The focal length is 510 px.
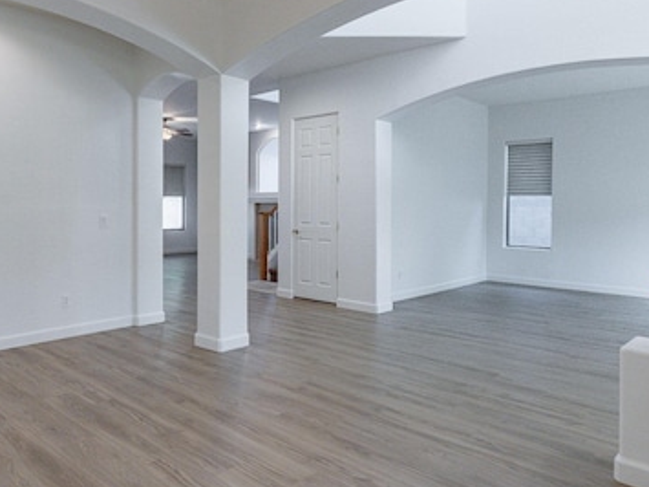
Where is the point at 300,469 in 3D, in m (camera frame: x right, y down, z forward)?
(-0.14, 1.11, 2.71)

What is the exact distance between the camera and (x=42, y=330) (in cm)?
467

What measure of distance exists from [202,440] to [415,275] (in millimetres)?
5072

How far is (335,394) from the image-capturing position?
12.3 feet

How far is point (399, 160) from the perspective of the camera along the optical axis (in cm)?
706

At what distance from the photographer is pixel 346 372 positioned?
13.8 feet

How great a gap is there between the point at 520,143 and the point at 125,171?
668 cm

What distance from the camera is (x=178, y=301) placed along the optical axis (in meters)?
6.83

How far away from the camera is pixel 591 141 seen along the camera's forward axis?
8304 mm

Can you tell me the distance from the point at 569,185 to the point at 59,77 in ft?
24.8

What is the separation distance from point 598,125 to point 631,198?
1.18 m

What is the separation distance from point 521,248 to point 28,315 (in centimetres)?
757

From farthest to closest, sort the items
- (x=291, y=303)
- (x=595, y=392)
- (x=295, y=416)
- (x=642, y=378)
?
(x=291, y=303) > (x=595, y=392) > (x=295, y=416) > (x=642, y=378)

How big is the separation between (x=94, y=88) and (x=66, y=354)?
2.60 meters

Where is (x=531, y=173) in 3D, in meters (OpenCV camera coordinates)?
(3.39, -1.24, 9.02)

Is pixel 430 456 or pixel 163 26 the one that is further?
pixel 163 26

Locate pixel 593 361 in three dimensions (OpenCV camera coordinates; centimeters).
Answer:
(223, 96, 482)

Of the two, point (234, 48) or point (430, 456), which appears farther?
point (234, 48)

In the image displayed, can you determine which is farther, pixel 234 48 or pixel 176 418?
pixel 234 48

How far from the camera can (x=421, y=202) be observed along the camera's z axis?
7.59 meters

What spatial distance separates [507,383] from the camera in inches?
163

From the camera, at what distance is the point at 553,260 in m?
8.78

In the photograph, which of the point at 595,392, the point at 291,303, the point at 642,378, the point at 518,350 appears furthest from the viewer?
the point at 291,303
